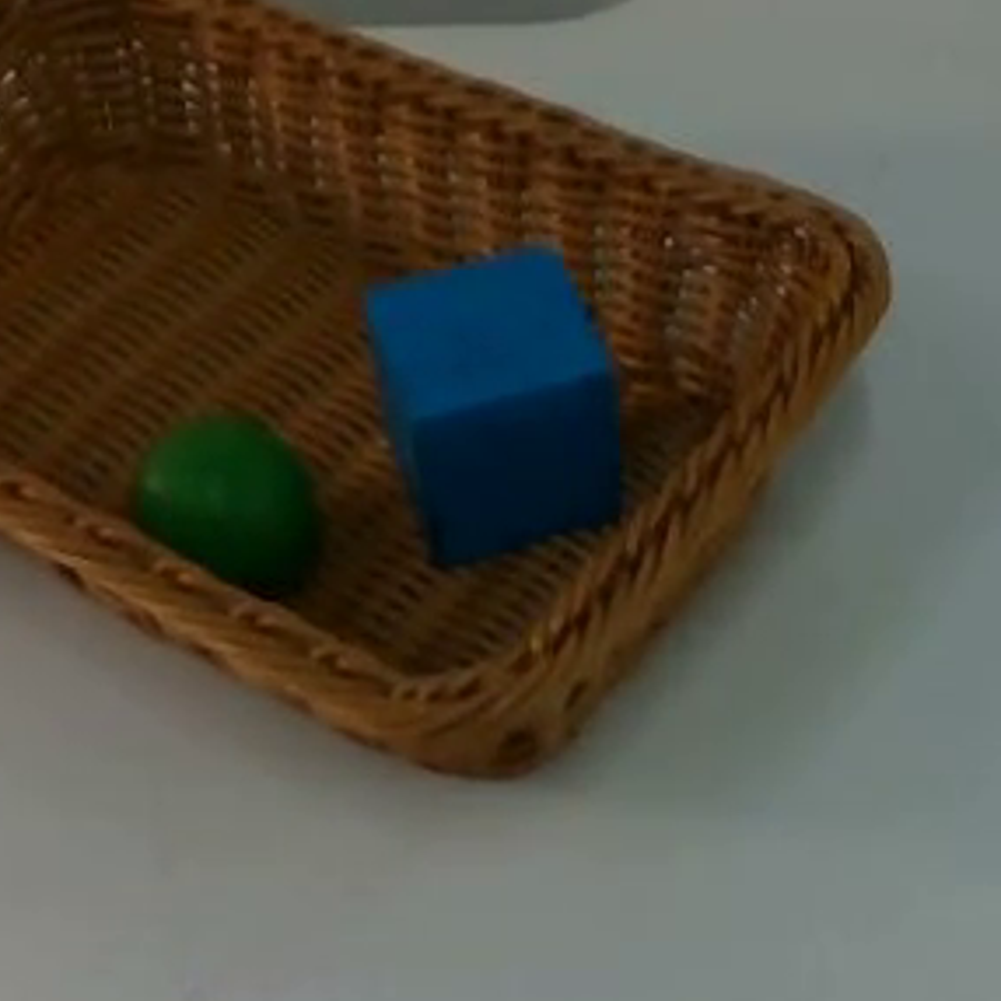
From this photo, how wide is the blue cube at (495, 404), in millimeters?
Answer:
56
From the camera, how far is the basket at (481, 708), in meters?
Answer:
0.441
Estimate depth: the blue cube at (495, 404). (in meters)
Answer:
0.496
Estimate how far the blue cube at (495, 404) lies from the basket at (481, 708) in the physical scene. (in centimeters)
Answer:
9.1
